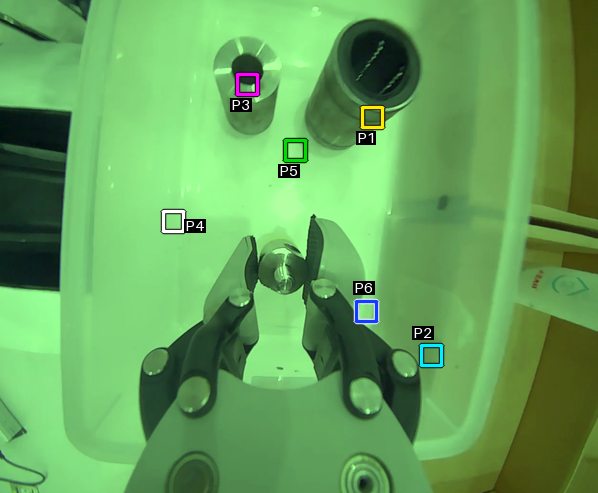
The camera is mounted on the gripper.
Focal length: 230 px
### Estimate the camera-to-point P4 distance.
6.7 in.

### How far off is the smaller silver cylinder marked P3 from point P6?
7.8 in.

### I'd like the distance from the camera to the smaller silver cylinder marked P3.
5.2 in.

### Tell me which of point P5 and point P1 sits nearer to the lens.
Point P1.

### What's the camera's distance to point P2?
5.7 in.

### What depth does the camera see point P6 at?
8.2 in.

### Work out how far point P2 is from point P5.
6.8 in.

